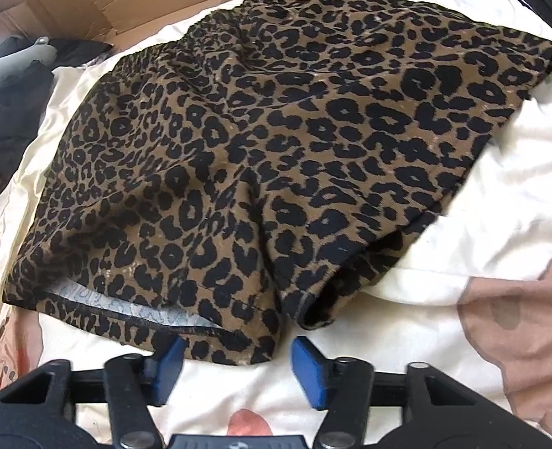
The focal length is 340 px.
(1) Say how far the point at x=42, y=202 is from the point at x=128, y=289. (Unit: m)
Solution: 0.235 m.
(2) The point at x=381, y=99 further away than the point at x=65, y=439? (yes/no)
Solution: Yes.
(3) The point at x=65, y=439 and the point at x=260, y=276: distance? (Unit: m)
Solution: 0.153 m.
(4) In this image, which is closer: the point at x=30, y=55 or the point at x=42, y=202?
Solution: The point at x=42, y=202.
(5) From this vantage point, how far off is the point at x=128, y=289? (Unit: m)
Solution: 0.265 m.
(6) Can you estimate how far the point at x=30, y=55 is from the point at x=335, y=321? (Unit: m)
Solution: 0.745 m.
